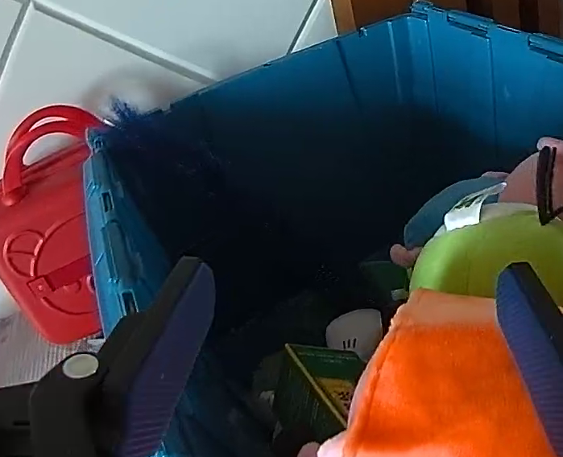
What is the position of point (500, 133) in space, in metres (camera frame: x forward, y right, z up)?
(0.462, 0.223, 0.093)

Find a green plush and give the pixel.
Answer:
[504,255]

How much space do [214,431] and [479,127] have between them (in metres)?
0.416

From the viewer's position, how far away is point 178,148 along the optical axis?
0.440 metres

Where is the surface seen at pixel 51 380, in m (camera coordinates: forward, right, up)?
(0.080, -0.042, -0.029)

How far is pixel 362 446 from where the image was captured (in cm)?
12.4

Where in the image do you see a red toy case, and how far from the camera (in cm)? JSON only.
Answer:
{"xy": [38, 247], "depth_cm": 55.9}

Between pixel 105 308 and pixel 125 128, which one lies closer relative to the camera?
pixel 105 308

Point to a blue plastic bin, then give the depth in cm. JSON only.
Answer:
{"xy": [434, 95], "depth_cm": 54.2}

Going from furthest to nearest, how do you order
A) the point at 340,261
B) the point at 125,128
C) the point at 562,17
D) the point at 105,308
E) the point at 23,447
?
the point at 562,17 > the point at 340,261 > the point at 125,128 > the point at 105,308 > the point at 23,447

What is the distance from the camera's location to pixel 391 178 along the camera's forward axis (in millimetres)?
608

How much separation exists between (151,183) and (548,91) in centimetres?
36.9

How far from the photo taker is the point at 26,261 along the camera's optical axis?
0.562 m

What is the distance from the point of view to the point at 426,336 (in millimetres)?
147

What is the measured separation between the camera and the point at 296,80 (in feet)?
1.665

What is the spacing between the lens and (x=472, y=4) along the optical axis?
746mm

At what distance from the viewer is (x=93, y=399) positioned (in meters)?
0.079

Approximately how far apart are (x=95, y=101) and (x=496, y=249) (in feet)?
2.030

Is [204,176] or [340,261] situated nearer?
[204,176]

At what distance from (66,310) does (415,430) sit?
592 millimetres
